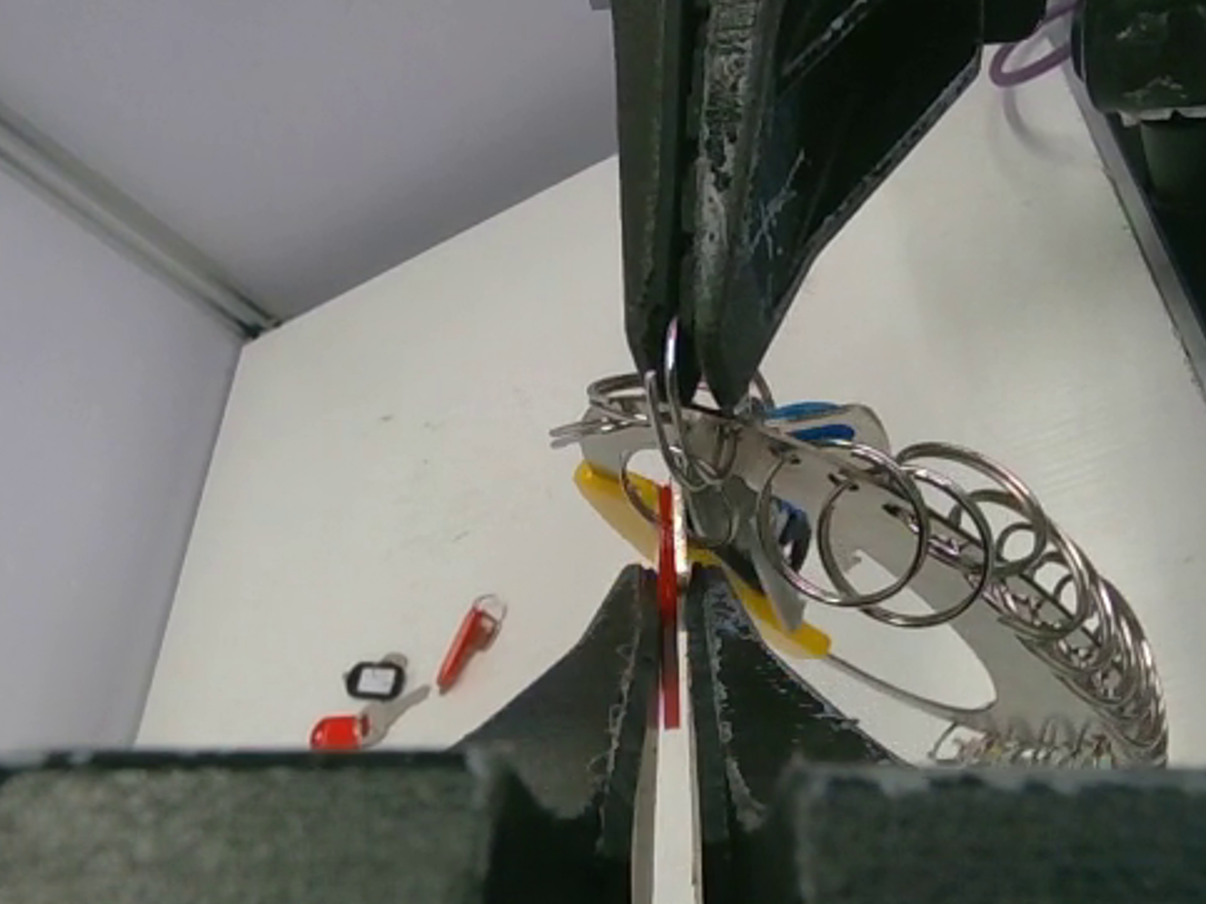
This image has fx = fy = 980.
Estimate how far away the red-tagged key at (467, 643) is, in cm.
55.0
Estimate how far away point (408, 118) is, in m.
0.76
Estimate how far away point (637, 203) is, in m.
0.11
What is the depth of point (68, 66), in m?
0.72
